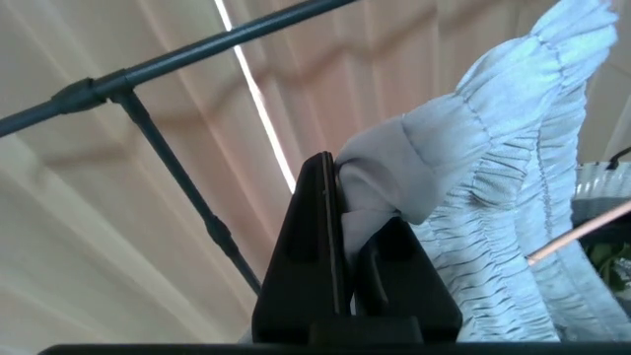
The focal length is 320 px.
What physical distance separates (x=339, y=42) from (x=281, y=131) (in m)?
0.21

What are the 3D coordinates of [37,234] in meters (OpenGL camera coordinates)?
(-0.567, -0.123, -0.654)

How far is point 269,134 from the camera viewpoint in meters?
0.67

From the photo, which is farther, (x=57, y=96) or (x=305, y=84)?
(x=305, y=84)

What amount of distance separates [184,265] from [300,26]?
2.111ft

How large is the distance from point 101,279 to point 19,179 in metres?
0.33

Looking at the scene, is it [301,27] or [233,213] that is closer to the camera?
[301,27]

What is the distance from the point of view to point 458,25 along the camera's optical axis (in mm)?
700

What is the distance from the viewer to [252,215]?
0.85m

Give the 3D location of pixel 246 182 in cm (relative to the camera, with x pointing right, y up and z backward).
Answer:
(-15.9, -1.8, -77.7)

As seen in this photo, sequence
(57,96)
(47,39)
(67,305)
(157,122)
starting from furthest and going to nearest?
(67,305), (157,122), (47,39), (57,96)

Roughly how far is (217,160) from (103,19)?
0.33 metres

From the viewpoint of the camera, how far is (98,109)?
57.2 cm

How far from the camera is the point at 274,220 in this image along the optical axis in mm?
872

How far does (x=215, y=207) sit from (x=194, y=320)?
0.44 metres

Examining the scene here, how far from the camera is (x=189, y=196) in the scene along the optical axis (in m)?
0.50

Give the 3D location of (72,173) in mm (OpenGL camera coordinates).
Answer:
(-444, 4, -586)

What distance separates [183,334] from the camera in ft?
3.37

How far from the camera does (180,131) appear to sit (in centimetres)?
63.2

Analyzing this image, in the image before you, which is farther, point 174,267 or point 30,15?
point 174,267

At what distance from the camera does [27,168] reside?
553mm

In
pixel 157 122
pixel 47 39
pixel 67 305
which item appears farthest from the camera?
pixel 67 305

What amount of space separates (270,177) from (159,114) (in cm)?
27.2
